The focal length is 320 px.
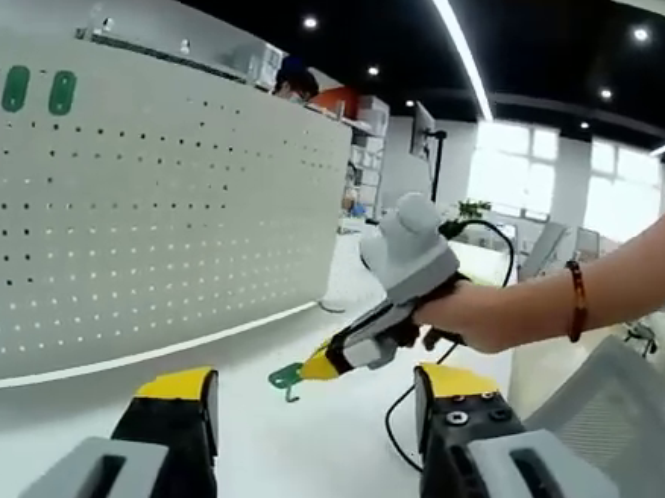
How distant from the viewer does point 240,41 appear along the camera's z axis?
9.539 ft

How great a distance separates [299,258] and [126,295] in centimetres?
32.7

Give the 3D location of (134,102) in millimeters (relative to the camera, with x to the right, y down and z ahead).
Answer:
(-210, -153, 268)

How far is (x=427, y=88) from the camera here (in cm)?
479.2

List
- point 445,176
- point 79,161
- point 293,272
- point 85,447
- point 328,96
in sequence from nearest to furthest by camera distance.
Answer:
point 85,447 → point 79,161 → point 293,272 → point 328,96 → point 445,176

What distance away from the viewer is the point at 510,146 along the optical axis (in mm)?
4966

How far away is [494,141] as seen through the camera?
510.2 cm

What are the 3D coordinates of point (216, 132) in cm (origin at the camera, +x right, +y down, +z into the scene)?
(-14.7, -14.6, 37.0)

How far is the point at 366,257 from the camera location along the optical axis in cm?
27.0

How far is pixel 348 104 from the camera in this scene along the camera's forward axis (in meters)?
4.792

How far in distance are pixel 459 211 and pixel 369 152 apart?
174.2 cm

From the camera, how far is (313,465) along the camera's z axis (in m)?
0.262

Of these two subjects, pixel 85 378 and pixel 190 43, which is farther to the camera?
pixel 190 43

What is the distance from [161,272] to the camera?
359 mm

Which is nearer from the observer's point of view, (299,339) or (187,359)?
(187,359)

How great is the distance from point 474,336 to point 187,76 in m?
0.404

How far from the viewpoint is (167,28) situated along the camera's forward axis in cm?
216.0

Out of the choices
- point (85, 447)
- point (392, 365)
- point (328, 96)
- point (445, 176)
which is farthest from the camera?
point (445, 176)

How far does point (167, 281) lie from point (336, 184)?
37.9 centimetres

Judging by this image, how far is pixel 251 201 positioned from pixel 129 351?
275 mm

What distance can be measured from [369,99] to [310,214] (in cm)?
502.1

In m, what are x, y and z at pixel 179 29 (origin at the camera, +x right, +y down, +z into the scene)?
(-1.431, -2.064, 2.268)
